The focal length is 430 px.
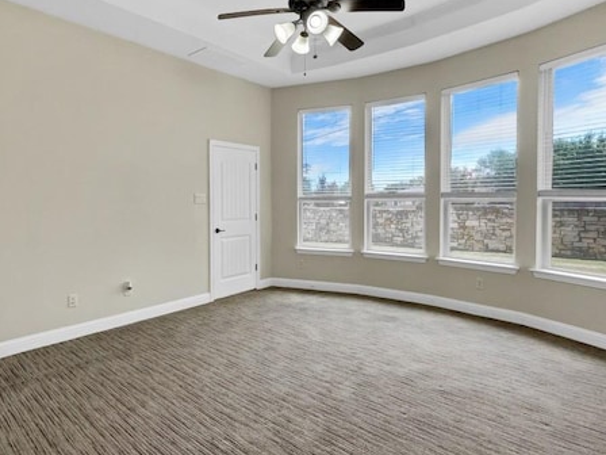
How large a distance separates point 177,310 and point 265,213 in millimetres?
2117

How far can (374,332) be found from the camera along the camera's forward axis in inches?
171

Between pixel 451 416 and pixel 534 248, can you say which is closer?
pixel 451 416

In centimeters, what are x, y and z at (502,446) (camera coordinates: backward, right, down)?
(-234, 104, 116)

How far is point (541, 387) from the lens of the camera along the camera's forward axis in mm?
3133

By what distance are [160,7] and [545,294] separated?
4.67 metres

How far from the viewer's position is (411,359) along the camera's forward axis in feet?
11.8

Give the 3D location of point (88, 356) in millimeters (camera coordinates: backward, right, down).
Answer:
(-3437, -1837, 1105)

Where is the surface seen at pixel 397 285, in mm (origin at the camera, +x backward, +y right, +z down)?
(-5788, 1216, 770)

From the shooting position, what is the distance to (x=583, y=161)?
4212mm

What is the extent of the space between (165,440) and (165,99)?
3.79 m

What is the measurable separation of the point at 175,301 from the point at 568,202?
4.25 meters

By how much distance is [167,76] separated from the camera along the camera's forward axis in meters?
4.83

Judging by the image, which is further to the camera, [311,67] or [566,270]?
[311,67]

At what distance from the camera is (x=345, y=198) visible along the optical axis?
20.2 feet

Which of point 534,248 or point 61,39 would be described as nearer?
point 61,39

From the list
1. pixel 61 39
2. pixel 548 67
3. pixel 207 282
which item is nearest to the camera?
pixel 61 39

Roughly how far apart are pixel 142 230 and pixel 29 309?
55.8 inches

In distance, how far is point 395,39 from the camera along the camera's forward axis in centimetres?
491

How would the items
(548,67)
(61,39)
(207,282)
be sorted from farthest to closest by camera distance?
1. (207,282)
2. (548,67)
3. (61,39)

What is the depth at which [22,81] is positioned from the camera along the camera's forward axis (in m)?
3.49

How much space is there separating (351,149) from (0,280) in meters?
4.49

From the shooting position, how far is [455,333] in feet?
14.3
